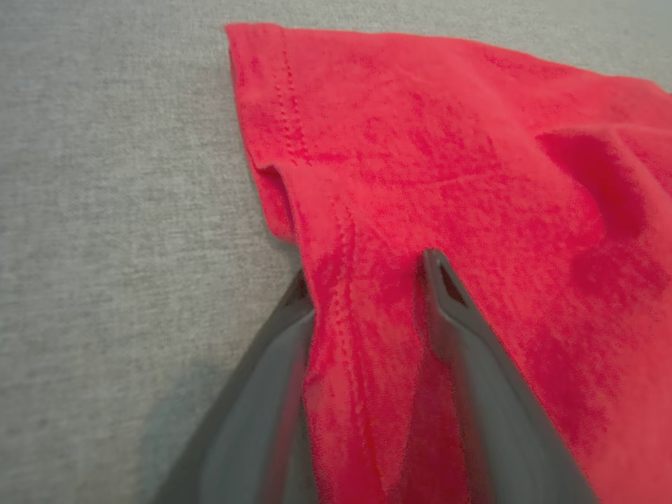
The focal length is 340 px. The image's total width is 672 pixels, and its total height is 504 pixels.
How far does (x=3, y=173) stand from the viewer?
0.082 m

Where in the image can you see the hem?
(339, 335)

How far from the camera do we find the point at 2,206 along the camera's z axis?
7.9 centimetres

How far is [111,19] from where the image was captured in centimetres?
10.4

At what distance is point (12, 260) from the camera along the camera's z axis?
7.6cm
